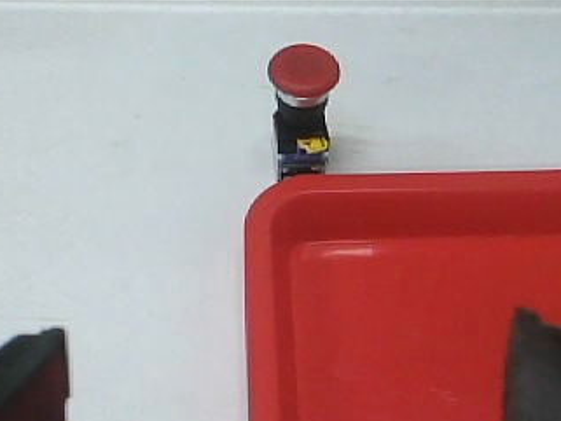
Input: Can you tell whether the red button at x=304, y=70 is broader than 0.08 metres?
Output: no
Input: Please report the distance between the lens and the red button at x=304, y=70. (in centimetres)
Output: About 45.6 centimetres.
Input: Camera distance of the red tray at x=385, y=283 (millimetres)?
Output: Maybe 456 millimetres.
